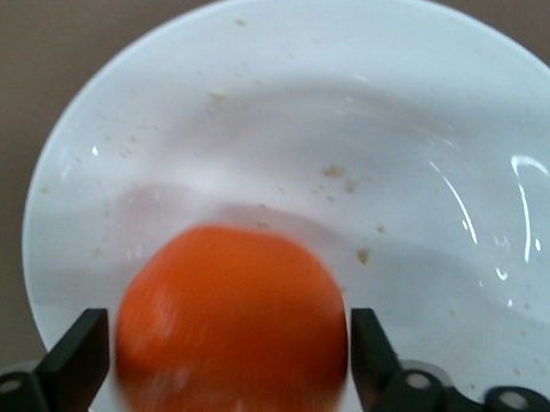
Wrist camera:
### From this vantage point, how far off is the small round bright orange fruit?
133mm from the camera.

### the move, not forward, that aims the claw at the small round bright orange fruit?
Go 3mm right and 16mm up.

